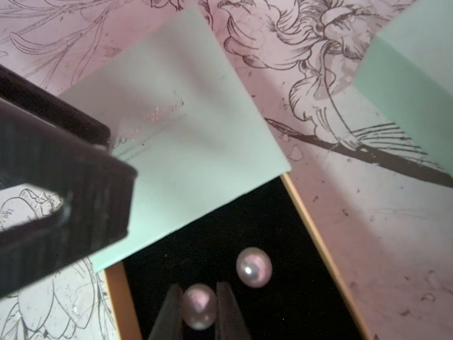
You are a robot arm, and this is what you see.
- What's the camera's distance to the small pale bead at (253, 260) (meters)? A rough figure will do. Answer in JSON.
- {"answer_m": 0.10}
